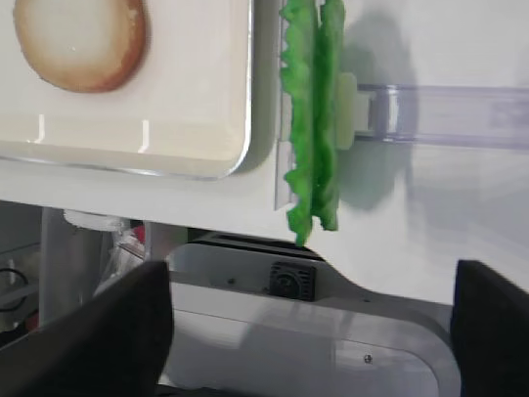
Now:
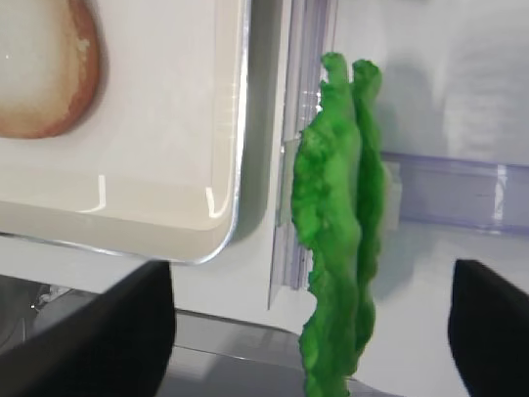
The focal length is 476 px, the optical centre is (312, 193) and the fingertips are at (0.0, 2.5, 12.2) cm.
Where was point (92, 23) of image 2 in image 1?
out of view
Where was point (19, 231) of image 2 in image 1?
[85, 162]
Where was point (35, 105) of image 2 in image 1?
[97, 62]
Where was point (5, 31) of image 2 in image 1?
[75, 7]
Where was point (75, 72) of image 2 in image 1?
[126, 35]
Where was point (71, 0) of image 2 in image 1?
out of view
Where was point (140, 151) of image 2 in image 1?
[175, 98]
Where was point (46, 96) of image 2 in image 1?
[105, 55]
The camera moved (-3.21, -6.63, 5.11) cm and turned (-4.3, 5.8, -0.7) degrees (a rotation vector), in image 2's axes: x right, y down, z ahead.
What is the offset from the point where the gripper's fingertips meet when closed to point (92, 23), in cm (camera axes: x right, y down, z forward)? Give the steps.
Match in image 1: out of view, so can't triangulate
Estimated depth: about 24.0 cm
Right of the camera: about -11.0 cm
Down from the camera: about -8.4 cm
From the fingertips = (right, down, depth) - fingertips = (-11.0, -8.4, 24.0) - (0.0, 2.5, 12.2) = (-11.0, -10.9, 11.8) cm
If I closed now, would that point be between the fingertips? no
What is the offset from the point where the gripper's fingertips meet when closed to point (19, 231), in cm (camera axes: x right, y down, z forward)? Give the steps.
Match in image 1: (85, 162)
Lens distortion: small
Without the rotation = (85, 162) rotated by (4.3, -5.8, 0.7) degrees = (21, 120)
Parallax in y = 120 - 231 = -111 px
Pixels from centre = 120 - 193 = -73 px
Depth = (focal length * move down - pixels from centre * move ahead) / parallax = (476 * (-6.63) - (-73) * 5.11) / (-111) = (-3155.88 - (-373.03)) / (-111) = -2782.85 / (-111) = 25.1 cm
Right of the camera: about -15.3 cm
Down from the camera: about 2.0 cm
From the fingertips = (right, down, depth) - fingertips = (-15.3, 2.0, 25.1) - (0.0, 2.5, 12.2) = (-15.3, -0.5, 12.9) cm
If I closed now, would that point be between the fingertips? no
